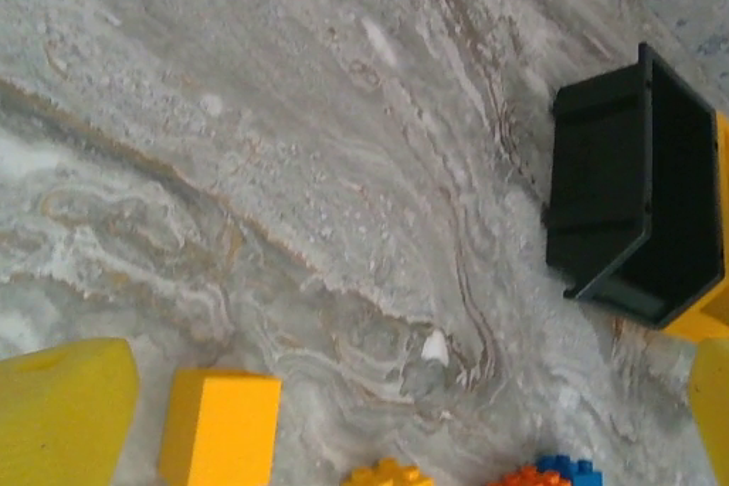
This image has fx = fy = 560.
If a perception system reported the yellow cube at [221, 411]'s side relative to the gripper in the camera view without error, which side would it report, left or right?
Answer: left
Would pulling the yellow cube at [221, 411] to the left bring it closer to the centre of the photo?
Answer: no
Which gripper side, left or right, should face the small square blue brick at [577, 472] for a sideways push, as the camera sees it?
Answer: right
